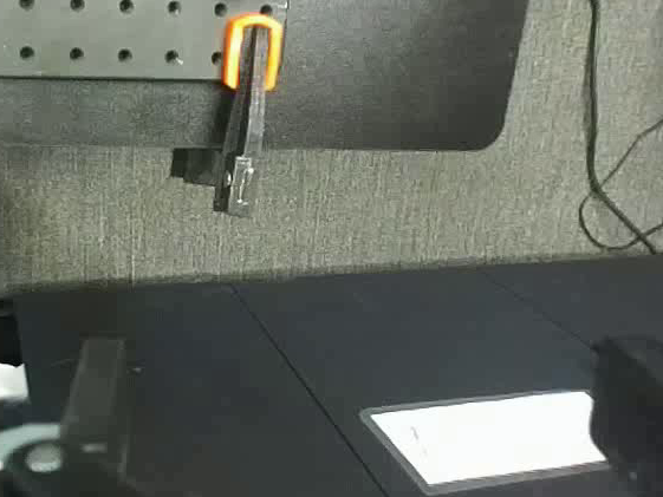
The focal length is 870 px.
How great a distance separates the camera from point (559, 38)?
1.40 meters

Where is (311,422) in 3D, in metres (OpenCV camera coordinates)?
(-0.020, 0.167, 0.833)

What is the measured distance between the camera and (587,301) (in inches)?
42.96

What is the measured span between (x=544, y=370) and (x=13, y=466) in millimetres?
902

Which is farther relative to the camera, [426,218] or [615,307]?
[426,218]

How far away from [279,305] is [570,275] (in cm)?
37.7

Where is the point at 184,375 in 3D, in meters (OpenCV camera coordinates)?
(-0.155, 0.135, 0.900)

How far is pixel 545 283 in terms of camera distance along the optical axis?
1.14 m

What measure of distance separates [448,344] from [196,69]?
62.2cm

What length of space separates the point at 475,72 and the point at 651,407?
39.5cm

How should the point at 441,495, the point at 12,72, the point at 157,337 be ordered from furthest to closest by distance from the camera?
1. the point at 157,337
2. the point at 441,495
3. the point at 12,72

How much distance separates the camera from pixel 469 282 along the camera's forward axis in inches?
46.69

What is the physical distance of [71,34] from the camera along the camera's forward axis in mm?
429

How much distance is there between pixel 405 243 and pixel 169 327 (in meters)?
0.53

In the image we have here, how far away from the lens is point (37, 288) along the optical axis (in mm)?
1156

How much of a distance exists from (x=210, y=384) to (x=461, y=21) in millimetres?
503

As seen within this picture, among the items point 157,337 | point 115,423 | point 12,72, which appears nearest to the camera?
point 115,423

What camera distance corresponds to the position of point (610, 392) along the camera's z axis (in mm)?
166

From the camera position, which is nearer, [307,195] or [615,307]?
[615,307]

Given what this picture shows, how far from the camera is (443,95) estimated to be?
0.52m

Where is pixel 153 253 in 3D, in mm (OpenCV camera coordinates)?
(-267, 7, 1277)

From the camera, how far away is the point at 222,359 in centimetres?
93.8

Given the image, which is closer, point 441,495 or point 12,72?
point 12,72
